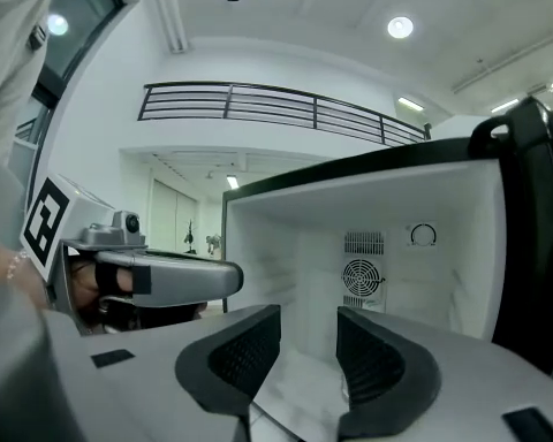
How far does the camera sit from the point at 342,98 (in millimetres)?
2825

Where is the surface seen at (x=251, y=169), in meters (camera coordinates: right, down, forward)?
(-0.545, -1.097, 3.719)

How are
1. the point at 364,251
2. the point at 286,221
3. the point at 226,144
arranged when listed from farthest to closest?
the point at 226,144 → the point at 286,221 → the point at 364,251

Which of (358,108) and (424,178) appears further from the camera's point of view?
(358,108)

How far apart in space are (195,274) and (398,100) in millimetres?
5080

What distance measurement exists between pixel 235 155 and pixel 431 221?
332.4cm

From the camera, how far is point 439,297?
0.695 feet

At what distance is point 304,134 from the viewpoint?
2555mm

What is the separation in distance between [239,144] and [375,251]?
2.56 metres

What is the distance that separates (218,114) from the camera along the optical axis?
260.6 cm

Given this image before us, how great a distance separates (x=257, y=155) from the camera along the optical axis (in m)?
3.09

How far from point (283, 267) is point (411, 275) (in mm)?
278

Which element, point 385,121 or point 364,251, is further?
point 385,121

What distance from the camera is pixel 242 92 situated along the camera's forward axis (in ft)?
8.66

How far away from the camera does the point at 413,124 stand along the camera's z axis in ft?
10.22

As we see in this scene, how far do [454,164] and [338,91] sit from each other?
3.84 metres

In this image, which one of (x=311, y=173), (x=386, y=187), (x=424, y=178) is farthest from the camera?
(x=311, y=173)

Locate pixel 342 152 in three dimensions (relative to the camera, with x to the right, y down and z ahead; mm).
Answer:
(1055, -1134, 2611)

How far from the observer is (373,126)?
284.6 cm

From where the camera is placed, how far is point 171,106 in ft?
8.29

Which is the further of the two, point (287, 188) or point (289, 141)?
point (289, 141)

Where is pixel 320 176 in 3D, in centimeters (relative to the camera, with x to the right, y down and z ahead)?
(4.7, -4.9, 18.2)

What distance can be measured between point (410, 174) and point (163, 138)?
10.309 ft
